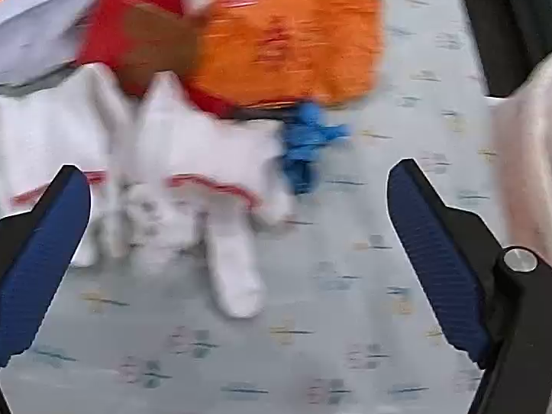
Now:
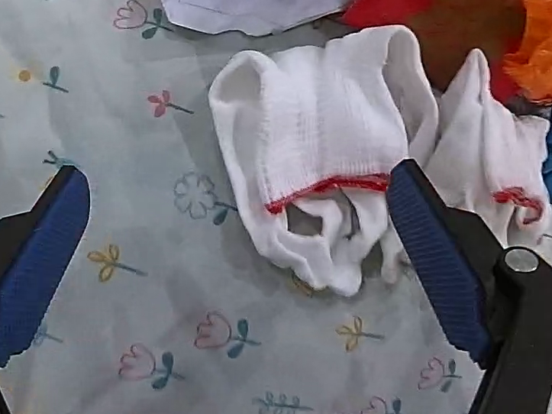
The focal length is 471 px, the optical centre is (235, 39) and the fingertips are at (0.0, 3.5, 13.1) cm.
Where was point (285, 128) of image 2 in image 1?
[20, 147]
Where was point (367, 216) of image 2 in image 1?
[95, 203]
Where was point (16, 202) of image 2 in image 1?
out of view
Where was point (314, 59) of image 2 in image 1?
[44, 97]
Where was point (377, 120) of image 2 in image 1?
[81, 135]
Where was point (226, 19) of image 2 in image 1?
out of view
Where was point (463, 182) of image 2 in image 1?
[146, 175]
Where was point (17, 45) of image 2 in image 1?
out of view
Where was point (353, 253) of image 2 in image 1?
[88, 234]
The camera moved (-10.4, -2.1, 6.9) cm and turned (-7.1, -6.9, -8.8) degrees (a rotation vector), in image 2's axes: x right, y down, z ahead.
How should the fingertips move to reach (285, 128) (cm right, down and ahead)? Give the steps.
Same point in image 1: (20, 147)
Lens distortion: too large to triangulate
Estimated depth ≈ 16.0 cm
Right of the camera = (x - centre x) × depth / focal length = (285 - 235) × 16.0 / 471 = 1.7 cm
Down from the camera = (y - centre y) × depth / focal length = (128 - 39) × 16.0 / 471 = 3.0 cm
From the fingertips = (right, down, depth) - fingertips = (1.7, 3.0, 16.0) - (0.0, 3.5, 13.1) = (1.7, -0.5, 2.9) cm
Between the fingers? no
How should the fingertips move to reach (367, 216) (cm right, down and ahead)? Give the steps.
Same point in image 1: (95, 203)
Lens distortion: too large to triangulate
Estimated depth ≈ 15.6 cm
Right of the camera ≈ 4.7 cm
Down from the camera ≈ 6.3 cm
From the fingertips = (right, down, depth) - fingertips = (4.7, 6.3, 15.6) - (0.0, 3.5, 13.1) = (4.7, 2.8, 2.5) cm
Between the fingers? no
